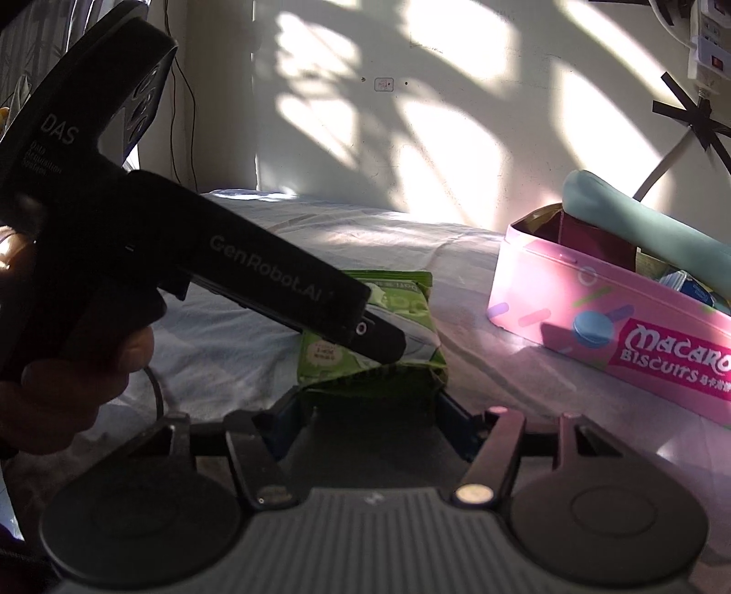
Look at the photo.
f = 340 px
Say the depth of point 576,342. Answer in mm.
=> 199 mm
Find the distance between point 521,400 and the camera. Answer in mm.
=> 173 mm
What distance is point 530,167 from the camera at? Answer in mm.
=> 426 mm
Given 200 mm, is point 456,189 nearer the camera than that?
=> No
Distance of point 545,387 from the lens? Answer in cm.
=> 18.1 cm
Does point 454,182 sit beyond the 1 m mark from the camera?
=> No
